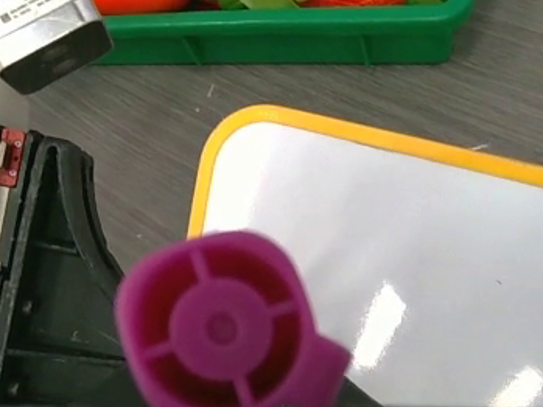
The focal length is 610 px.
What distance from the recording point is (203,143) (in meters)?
0.429

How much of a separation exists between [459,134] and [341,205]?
0.199m

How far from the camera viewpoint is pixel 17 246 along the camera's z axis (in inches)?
8.07

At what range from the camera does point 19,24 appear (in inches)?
8.21

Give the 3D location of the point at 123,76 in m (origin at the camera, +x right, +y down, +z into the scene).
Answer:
(-0.115, -0.098, 0.475)

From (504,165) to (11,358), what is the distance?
0.173 meters

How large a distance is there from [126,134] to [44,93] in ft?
0.318

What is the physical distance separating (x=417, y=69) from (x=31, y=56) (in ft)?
0.868

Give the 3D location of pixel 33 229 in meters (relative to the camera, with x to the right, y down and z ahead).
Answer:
(-0.083, 0.009, 0.208)

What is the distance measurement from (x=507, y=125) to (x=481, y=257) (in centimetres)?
21.0

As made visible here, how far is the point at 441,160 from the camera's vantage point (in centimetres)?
18.8

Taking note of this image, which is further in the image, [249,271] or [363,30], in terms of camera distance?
[363,30]

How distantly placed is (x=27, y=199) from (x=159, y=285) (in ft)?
0.526

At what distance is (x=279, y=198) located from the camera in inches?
8.32

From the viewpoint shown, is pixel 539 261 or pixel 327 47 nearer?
pixel 539 261

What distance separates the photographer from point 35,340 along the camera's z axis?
0.213m

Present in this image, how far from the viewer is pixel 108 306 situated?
21.9 centimetres

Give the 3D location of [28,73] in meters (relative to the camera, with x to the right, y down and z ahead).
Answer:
(-0.088, -0.047, 0.218)

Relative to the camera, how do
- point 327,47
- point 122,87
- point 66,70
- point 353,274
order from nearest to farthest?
point 353,274, point 66,70, point 327,47, point 122,87

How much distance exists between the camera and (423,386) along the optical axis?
0.198 m

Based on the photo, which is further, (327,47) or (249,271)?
(327,47)

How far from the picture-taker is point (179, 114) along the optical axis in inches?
17.56

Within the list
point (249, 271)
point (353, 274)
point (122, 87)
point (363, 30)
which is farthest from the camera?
point (122, 87)
